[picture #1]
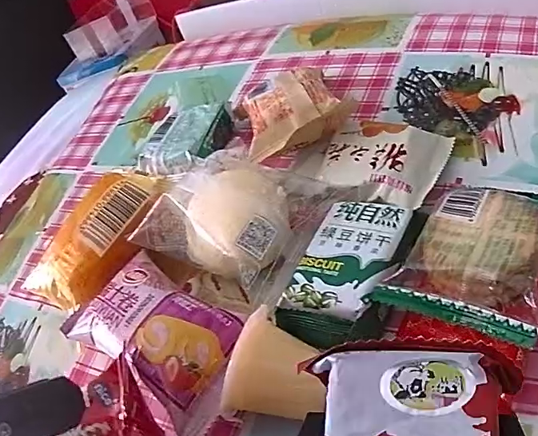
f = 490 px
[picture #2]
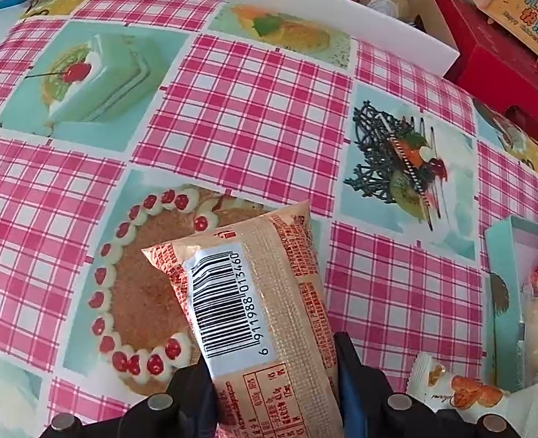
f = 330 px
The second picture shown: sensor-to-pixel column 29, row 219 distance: 14.8 cm.
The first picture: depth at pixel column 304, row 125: 26.5 cm.
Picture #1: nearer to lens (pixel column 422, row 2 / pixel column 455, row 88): Pixel column 455, row 88.
